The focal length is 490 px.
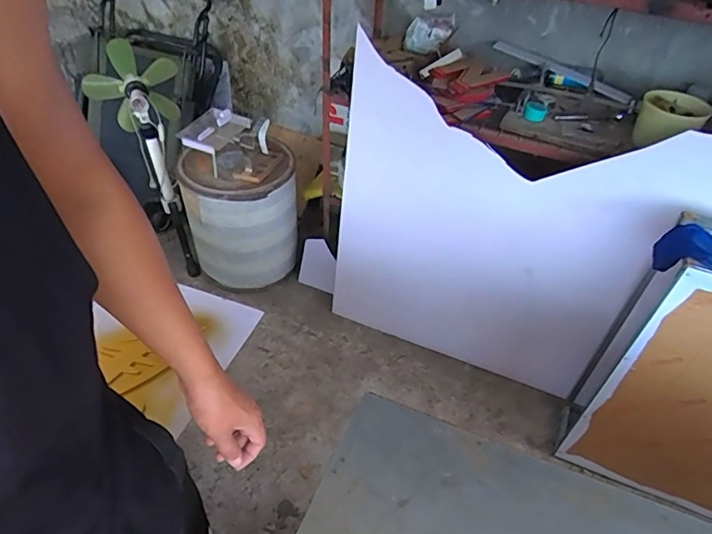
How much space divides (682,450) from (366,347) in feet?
3.173

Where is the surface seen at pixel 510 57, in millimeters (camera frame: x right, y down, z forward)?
(487, -655, 1571)

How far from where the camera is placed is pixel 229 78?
216.3 cm

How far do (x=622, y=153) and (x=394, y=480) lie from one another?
3.271 feet

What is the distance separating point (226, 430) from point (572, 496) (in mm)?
449

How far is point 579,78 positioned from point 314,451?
53.80 inches

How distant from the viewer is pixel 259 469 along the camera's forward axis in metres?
1.376

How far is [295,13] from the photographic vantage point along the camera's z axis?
1.859m

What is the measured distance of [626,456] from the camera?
52.30 inches

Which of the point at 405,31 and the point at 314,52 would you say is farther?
the point at 314,52

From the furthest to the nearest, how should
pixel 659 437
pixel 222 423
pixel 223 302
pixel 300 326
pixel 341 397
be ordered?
pixel 300 326 → pixel 341 397 → pixel 659 437 → pixel 223 302 → pixel 222 423

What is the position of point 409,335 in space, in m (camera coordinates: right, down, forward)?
(0.222, 0.287, 2.018)

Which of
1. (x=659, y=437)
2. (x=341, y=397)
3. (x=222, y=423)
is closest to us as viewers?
(x=222, y=423)

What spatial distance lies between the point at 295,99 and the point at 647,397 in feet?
5.541

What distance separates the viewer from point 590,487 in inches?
24.69

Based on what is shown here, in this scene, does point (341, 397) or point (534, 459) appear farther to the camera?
point (341, 397)

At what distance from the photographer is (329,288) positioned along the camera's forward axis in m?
1.935

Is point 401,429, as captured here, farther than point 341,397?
No

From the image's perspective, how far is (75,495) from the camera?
298mm

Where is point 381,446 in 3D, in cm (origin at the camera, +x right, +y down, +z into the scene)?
(3.6, 24.9, 66.1)

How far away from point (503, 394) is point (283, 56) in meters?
1.523

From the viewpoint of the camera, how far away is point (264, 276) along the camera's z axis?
1.881m

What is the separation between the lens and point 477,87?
53.05 inches
